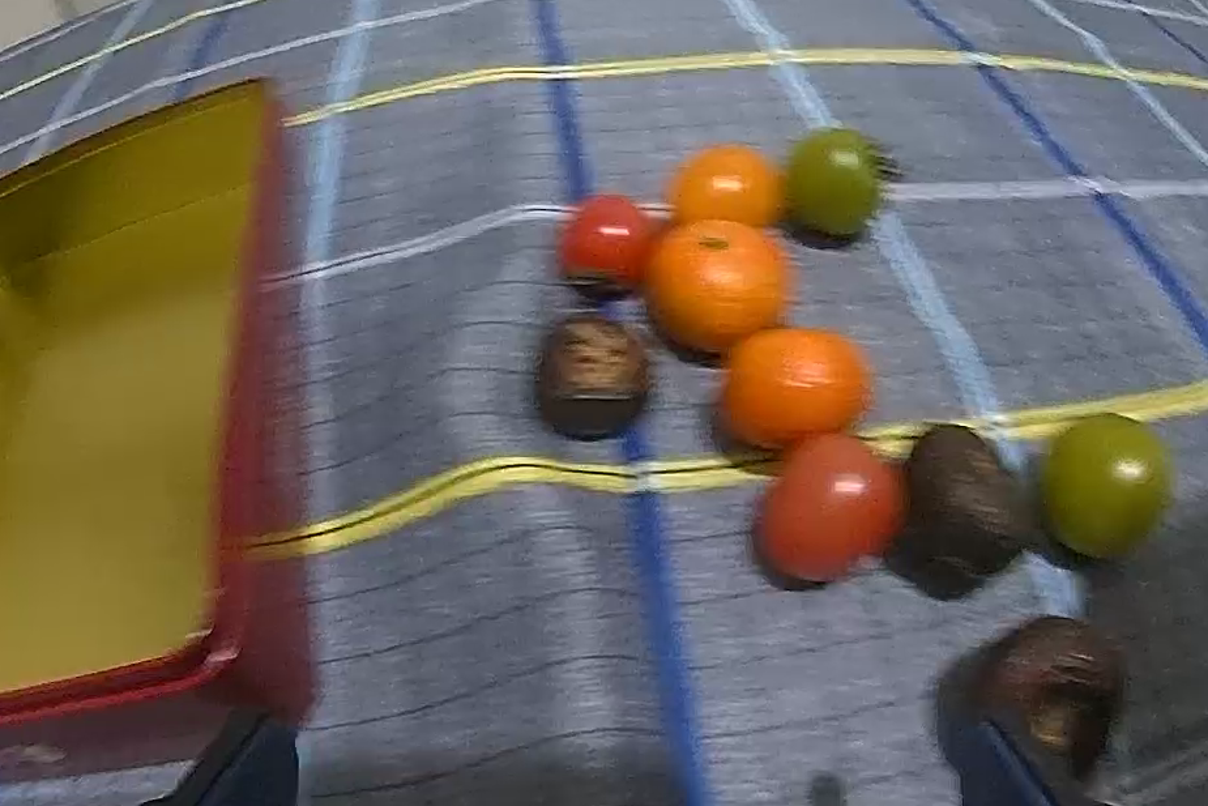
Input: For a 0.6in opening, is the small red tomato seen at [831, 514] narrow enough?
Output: No
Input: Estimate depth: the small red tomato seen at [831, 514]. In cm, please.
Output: I'd say 17.1cm.
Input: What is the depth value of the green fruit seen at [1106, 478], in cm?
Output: The depth is 16.8cm.
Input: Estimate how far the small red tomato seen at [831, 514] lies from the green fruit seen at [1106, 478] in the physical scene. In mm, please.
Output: It comes to 71mm.
